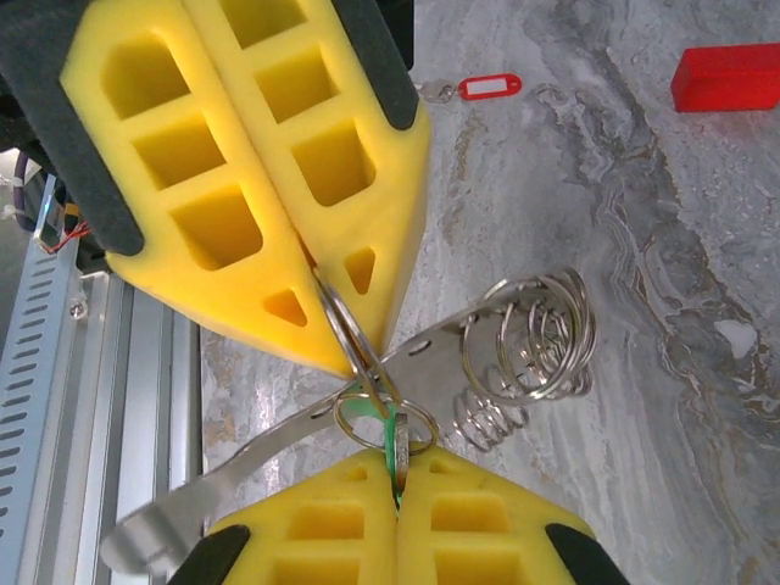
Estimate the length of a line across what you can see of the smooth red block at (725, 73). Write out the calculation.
Actual size ≈ 4.0 cm
Opposite edges: (724, 46), (727, 109)
Size in the image = √((727 - 724)² + (109 - 46)²) = 63 px
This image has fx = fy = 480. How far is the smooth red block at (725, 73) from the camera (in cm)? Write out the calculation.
Depth = focal length × actual size / size in the image = 480 × 4.0 / 63 = 30.5 cm
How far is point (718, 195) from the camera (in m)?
0.290
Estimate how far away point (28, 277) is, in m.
0.344
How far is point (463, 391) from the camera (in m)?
0.255
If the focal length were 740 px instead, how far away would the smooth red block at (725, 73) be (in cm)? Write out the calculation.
Depth = focal length × actual size / size in the image = 740 × 4.0 / 63 = 47.0 cm
